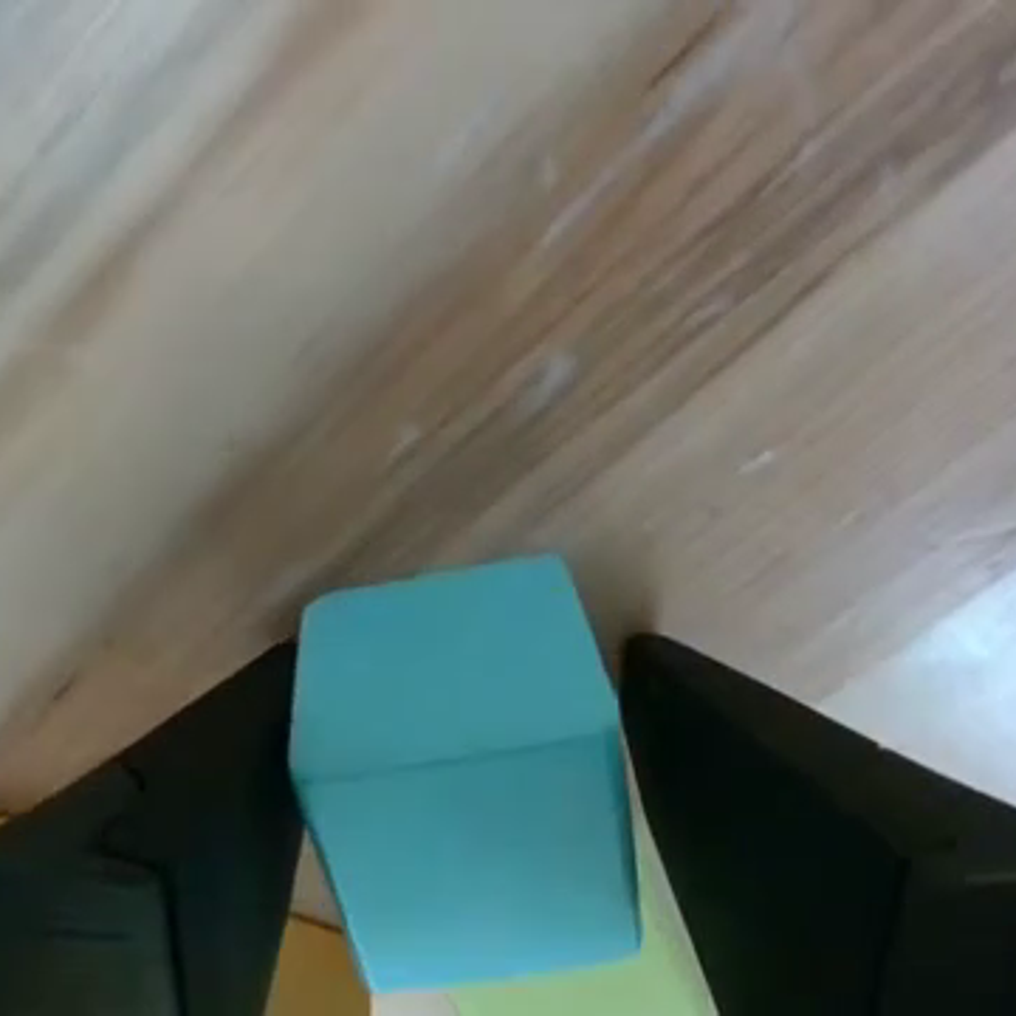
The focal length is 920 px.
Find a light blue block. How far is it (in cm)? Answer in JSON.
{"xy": [455, 749], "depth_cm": 8.0}
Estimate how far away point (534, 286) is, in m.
0.086
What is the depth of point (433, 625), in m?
0.093
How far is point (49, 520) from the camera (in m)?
0.097
